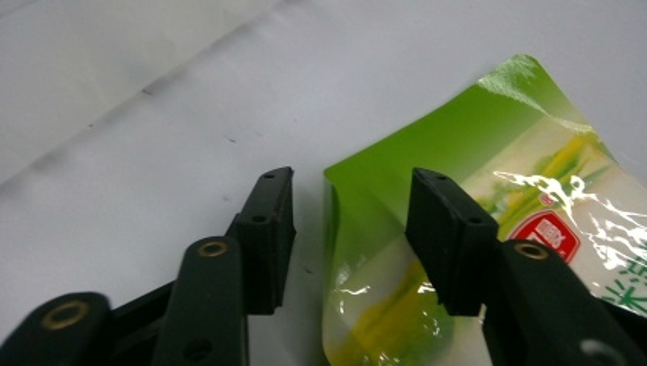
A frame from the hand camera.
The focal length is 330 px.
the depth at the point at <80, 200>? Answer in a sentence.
I'd estimate 3.9 inches.
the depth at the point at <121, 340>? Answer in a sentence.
I'd estimate 2.4 inches.
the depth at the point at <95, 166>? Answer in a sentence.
I'd estimate 4.1 inches.
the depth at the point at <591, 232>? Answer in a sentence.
I'd estimate 4.7 inches.
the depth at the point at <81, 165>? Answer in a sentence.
I'd estimate 4.0 inches.
